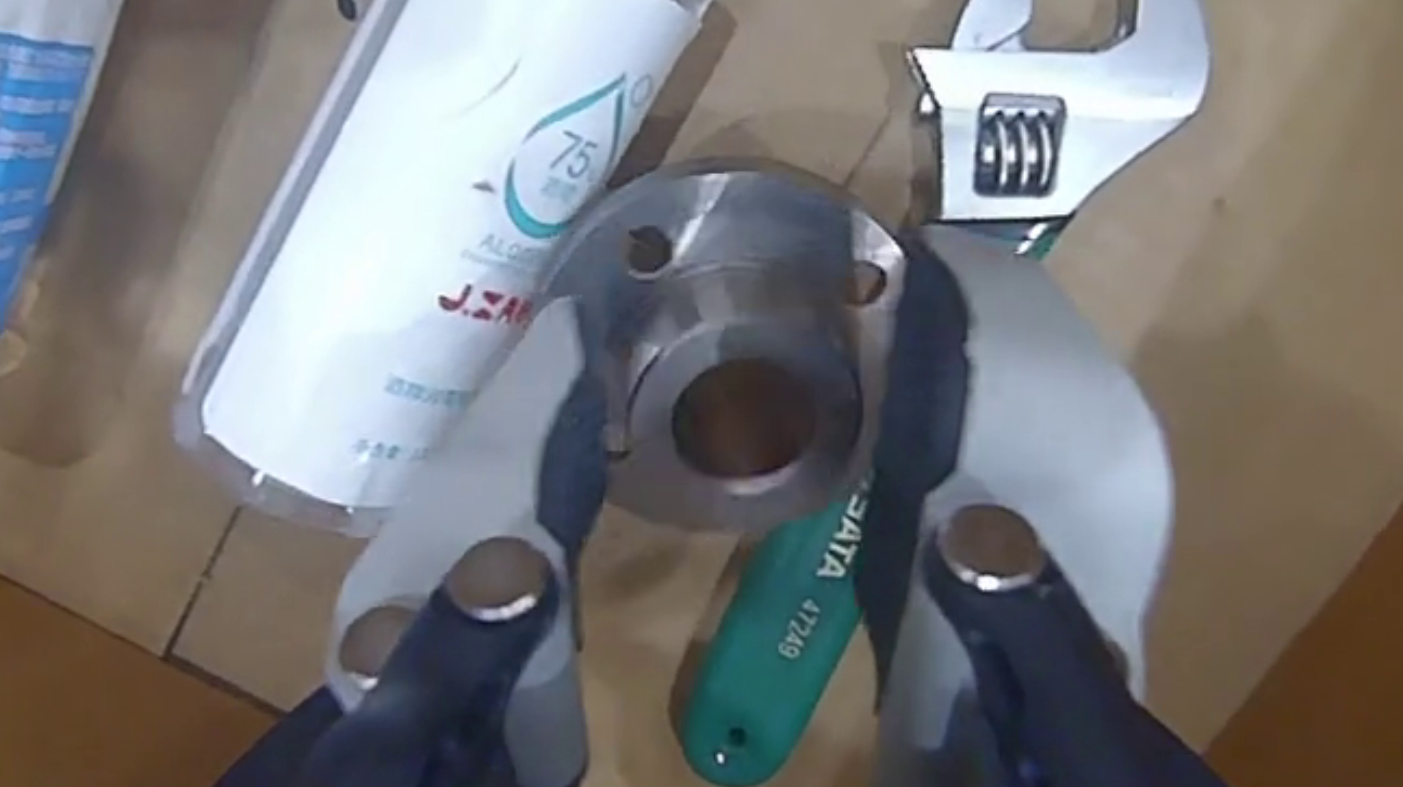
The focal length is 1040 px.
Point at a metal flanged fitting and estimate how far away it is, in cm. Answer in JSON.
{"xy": [740, 295], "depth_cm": 12.2}
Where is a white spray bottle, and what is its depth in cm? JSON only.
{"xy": [528, 18], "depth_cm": 12.6}
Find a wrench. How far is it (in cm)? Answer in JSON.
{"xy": [1039, 128], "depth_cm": 15.4}
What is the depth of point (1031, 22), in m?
0.158
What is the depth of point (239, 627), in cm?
18.4
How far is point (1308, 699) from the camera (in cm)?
17.5
